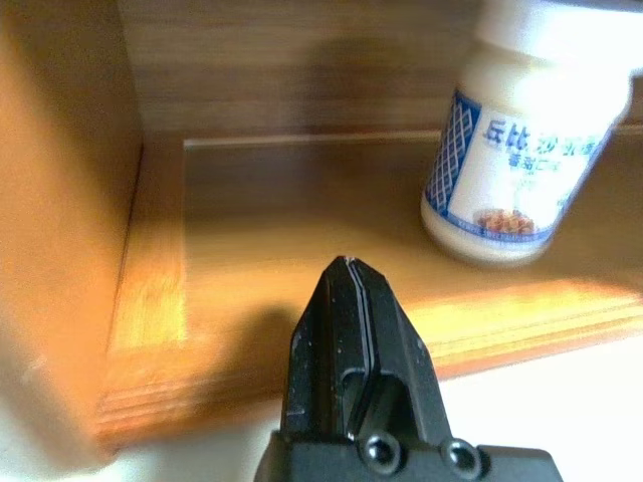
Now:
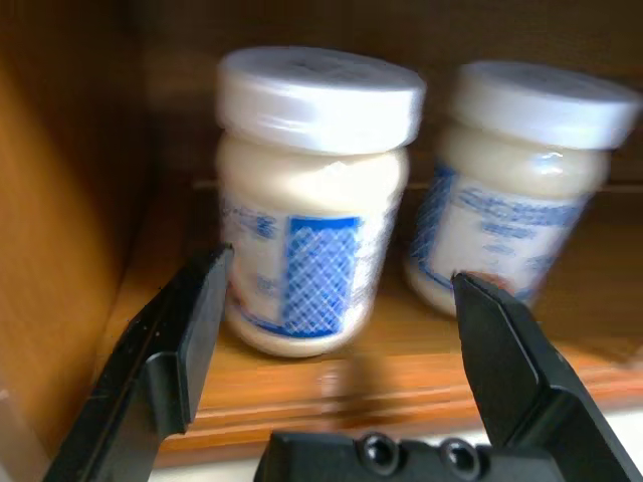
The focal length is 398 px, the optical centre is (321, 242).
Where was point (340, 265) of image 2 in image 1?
moved
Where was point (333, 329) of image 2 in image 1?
moved
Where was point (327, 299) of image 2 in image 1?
moved
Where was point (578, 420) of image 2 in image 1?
on the gripper
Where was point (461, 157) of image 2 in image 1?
[485, 88]
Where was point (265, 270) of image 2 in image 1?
moved
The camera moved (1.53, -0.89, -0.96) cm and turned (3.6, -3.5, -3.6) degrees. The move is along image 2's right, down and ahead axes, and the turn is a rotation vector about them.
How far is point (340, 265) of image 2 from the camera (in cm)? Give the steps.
Match in image 1: it moved, so can't triangulate
Depth by eye ≈ 11.9 cm
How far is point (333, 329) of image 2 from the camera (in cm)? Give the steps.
Match in image 1: it moved, so can't triangulate
Depth by eye ≈ 13.3 cm
